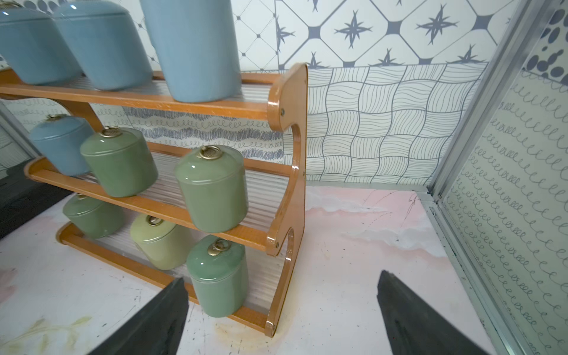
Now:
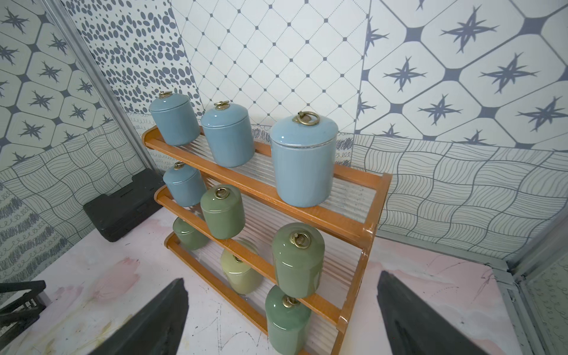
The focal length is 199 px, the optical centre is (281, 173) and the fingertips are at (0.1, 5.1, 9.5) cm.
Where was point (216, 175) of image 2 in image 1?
[94, 98]
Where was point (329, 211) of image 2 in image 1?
[236, 101]
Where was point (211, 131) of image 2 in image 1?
[69, 24]
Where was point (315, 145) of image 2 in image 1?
out of view
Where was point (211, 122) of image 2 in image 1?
[67, 12]
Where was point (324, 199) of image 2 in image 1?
[230, 95]
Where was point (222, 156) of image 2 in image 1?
[99, 70]
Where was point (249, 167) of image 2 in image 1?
[146, 91]
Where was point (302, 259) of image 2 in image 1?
[214, 171]
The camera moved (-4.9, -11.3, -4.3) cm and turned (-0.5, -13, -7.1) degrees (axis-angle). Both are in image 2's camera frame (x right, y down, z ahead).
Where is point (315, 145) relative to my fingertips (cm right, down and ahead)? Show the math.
Same point in image 1: out of view, so can't triangulate
Depth by eye ≈ 20.4 cm
Right of the camera ≈ 3.5 cm
Down from the camera ≈ -2.6 cm
From the fingertips = (right, down, depth) − fingertips = (3.5, -2.6, 20.4) − (0.1, 5.1, 9.5) = (3.4, -7.7, 10.9) cm
Between the fingers? no
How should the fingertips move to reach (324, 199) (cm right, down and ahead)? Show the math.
Same point in image 1: (230, 95)
Lens distortion: small
Corrected for the turn = (230, 95) rotated by (0.5, 13, 7.1) degrees = (286, 92)
Shift in y = 92 − 199 = -107 px
Pixels from centre = 92 − 173 = -81 px
Depth = (focal length × move down − pixels from centre × move ahead) ÷ shift = (199 × (-11.3) − (-81) × (-4.3)) ÷ (-107) = (-2248.7 − 348.3) ÷ (-107) = -2597 ÷ (-107) = 24.3 cm
Right of the camera ≈ 5.3 cm
Down from the camera ≈ 3.0 cm
From the fingertips = (right, down, depth) − fingertips = (5.3, 3.0, 24.3) − (0.1, 5.1, 9.5) = (5.2, -2.1, 14.8) cm
Between the fingers? no
